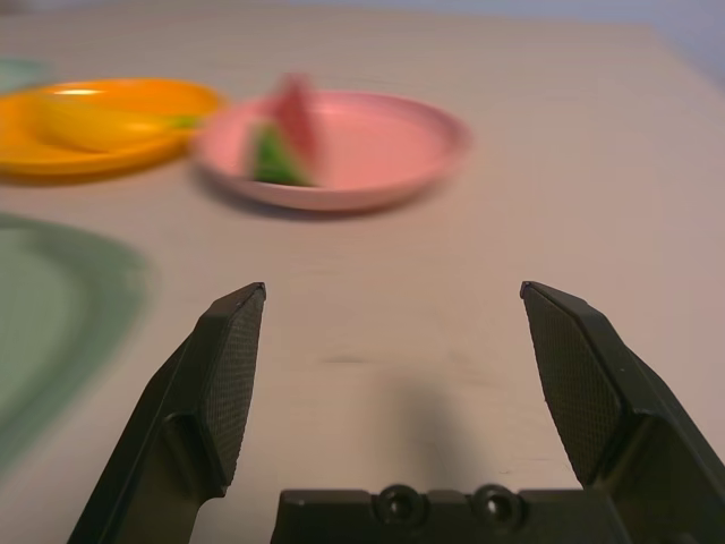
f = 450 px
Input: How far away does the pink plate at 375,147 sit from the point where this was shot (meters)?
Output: Around 0.33 m.
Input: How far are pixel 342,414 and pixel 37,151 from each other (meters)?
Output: The distance is about 0.31 m.
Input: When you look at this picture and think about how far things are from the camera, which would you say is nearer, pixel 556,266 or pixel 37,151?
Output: That would be pixel 556,266.
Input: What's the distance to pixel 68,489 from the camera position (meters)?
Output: Close to 0.14 m.
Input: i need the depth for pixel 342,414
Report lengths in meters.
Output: That's 0.16 m.
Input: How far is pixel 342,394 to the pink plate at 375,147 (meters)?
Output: Roughly 0.22 m in a straight line.
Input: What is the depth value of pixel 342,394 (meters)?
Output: Approximately 0.17 m.
